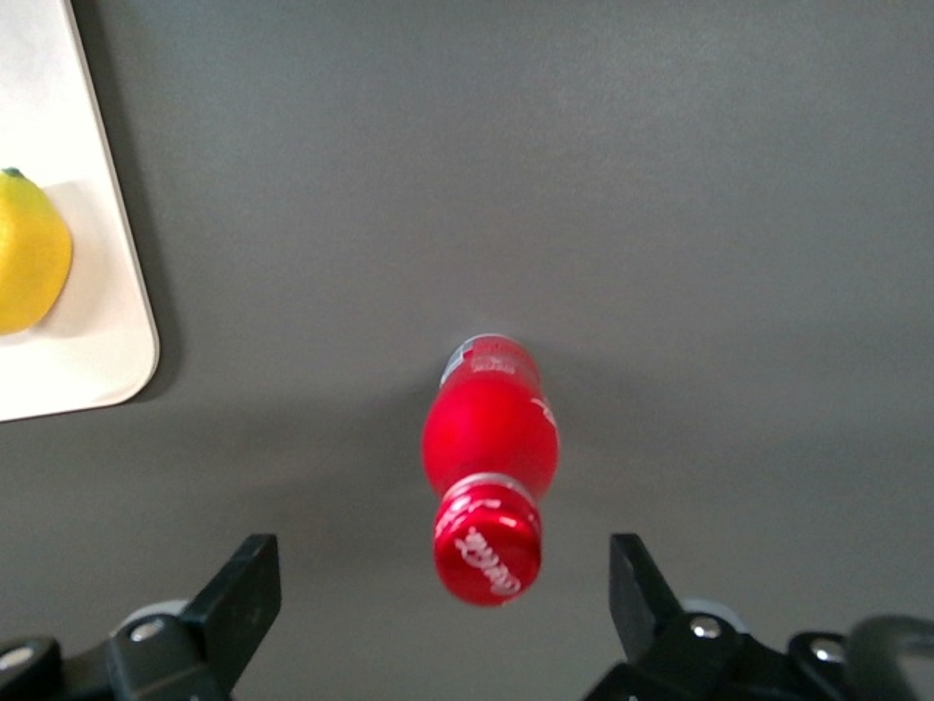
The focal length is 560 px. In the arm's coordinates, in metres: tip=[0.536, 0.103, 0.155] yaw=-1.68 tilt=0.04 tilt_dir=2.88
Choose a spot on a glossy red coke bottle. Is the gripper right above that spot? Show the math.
Glossy red coke bottle: at (491, 434)
Going straight down, the gripper lands at: (438, 544)
Error right in the picture: about 0.016 m
Error up in the picture: about 0.023 m
Picture right, in the arm's axes = (cos(yaw), sin(yaw)) = (cos(-1.68), sin(-1.68)) = (-0.109, -0.994)
Picture up, in the arm's axes = (-sin(yaw), cos(yaw)) = (0.994, -0.109)
Move = error right * picture right + error up * picture up = 0.016 * (-0.109, -0.994) + 0.023 * (0.994, -0.109) = (0.021, -0.018) m
Target = tip + move = (0.536, 0.103) + (0.021, -0.018) = (0.557, 0.085) m
Length of the move = sqrt(0.021^2 + (-0.018)^2) = 0.028 m
Lined up (within 0.02 m)? 0.028 >= 0.02, so no
